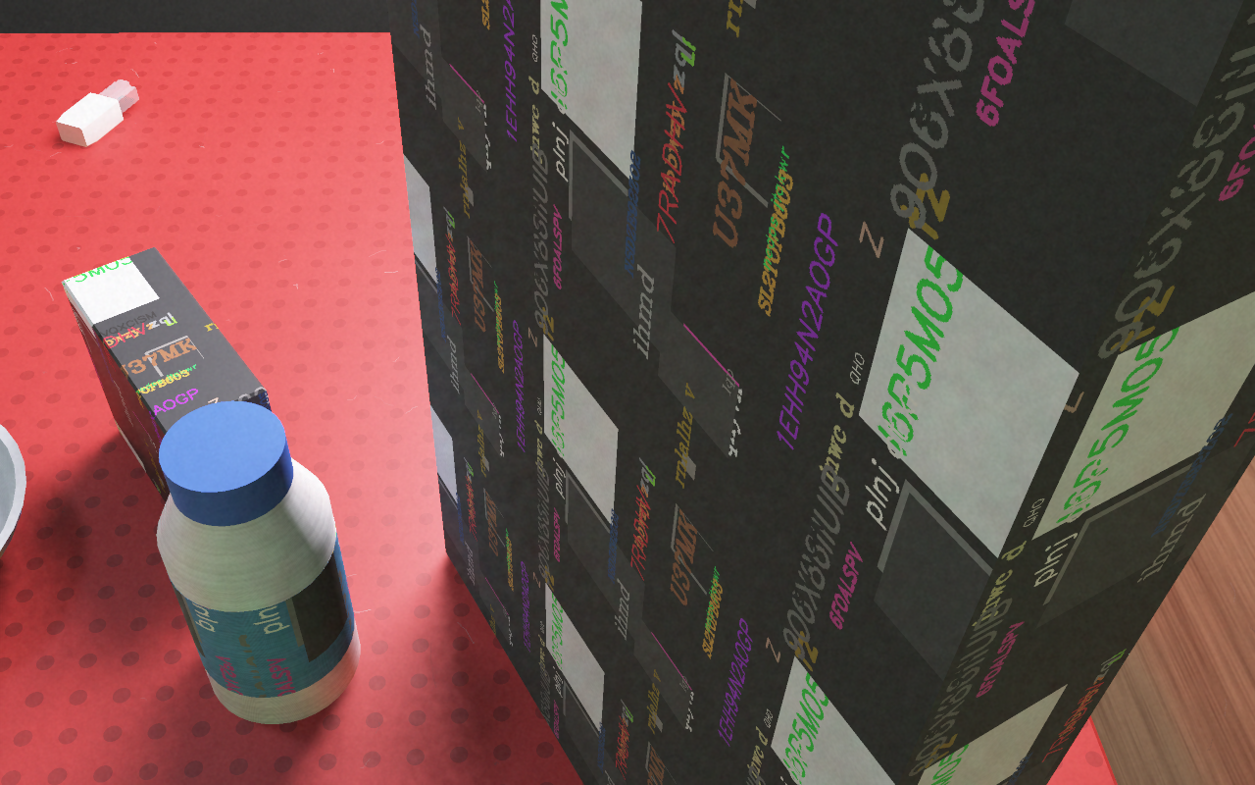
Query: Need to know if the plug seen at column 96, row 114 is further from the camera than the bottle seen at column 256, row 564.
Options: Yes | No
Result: Yes
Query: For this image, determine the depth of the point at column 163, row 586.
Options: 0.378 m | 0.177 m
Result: 0.378 m
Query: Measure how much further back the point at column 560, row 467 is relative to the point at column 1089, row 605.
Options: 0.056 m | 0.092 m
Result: 0.092 m
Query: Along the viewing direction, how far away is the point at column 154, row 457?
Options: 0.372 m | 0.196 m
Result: 0.372 m
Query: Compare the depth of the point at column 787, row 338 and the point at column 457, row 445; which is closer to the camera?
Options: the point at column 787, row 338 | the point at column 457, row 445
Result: the point at column 787, row 338
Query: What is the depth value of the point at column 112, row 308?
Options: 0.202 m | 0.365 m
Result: 0.365 m
